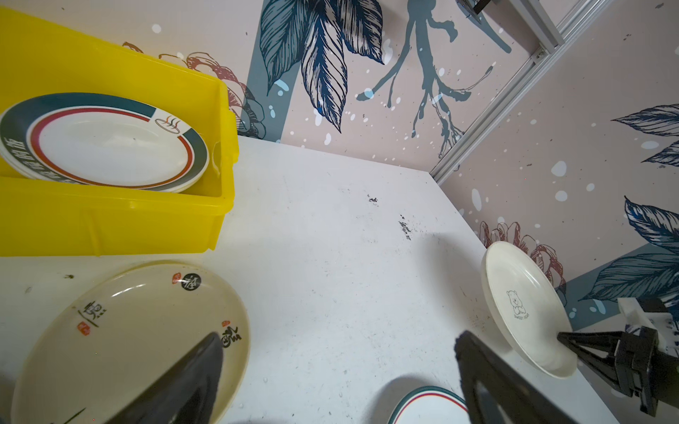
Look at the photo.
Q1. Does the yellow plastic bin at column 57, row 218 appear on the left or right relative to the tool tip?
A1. left

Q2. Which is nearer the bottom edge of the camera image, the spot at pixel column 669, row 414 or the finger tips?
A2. the spot at pixel column 669, row 414

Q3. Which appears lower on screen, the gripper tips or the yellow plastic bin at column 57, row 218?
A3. the gripper tips

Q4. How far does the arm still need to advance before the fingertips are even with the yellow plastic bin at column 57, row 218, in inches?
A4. about 3.9 in

